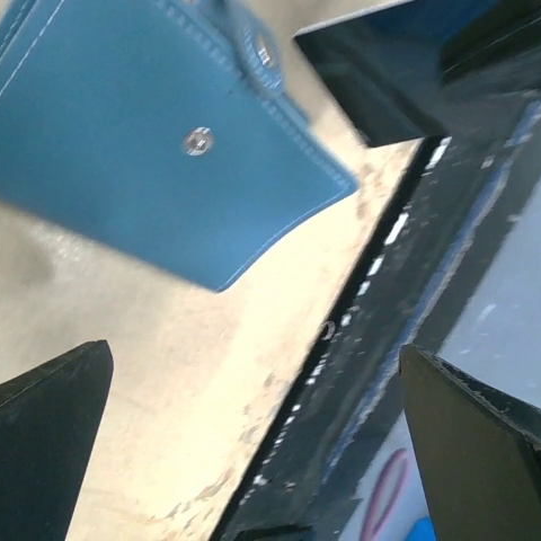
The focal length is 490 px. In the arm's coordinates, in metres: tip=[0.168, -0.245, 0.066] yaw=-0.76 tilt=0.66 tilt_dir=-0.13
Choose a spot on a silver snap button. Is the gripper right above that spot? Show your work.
Silver snap button: at (200, 140)
Spot straight below the gripper: (190, 289)
Gap right in the picture ≈ -0.001 m
Gap up in the picture ≈ 0.059 m
Picture right, in the arm's axes = (cos(yaw), sin(yaw)) = (cos(-0.76), sin(-0.76)) = (0.725, -0.689)
Picture up, in the arm's axes = (-sin(yaw), cos(yaw)) = (0.689, 0.725)
Move = gap right × picture right + gap up × picture up = -0.001 × (0.725, -0.689) + 0.059 × (0.689, 0.725) = (0.040, 0.043) m
New position = tip + move = (0.168, -0.245) + (0.040, 0.043) = (0.208, -0.202) m
Length of the move = √(0.040² + 0.043²) = 0.059 m
Lined up (within 0.02 m)? 0.059 ≥ 0.02, so no
